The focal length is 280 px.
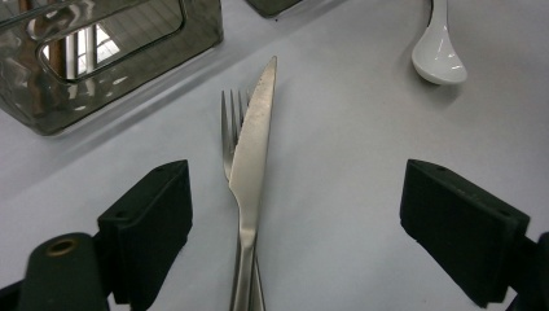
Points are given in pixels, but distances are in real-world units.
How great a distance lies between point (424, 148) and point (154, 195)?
0.634 feet

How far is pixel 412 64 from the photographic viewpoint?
0.777 ft

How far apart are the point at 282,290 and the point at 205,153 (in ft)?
0.326

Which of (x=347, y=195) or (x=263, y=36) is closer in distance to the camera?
(x=347, y=195)

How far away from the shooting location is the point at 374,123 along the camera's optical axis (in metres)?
0.210

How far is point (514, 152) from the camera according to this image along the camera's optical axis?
209mm

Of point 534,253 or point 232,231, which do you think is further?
point 232,231

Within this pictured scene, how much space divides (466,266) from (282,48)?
204mm

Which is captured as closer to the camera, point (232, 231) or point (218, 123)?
point (232, 231)

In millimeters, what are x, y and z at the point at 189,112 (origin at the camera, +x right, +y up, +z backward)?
(-61, 32, -203)

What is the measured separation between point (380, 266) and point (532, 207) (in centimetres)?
12.0

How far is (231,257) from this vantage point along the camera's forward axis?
0.166m

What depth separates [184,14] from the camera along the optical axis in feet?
0.598

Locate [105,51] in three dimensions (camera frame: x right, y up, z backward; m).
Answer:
(-0.130, 0.080, -0.214)

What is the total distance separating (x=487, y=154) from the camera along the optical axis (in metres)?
0.207

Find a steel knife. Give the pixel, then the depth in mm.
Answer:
(251,170), 169 mm

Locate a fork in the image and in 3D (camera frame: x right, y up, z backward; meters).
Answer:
(231, 130), at (-0.030, 0.018, -0.198)

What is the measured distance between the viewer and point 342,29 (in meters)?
0.247

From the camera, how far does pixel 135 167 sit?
0.601 ft
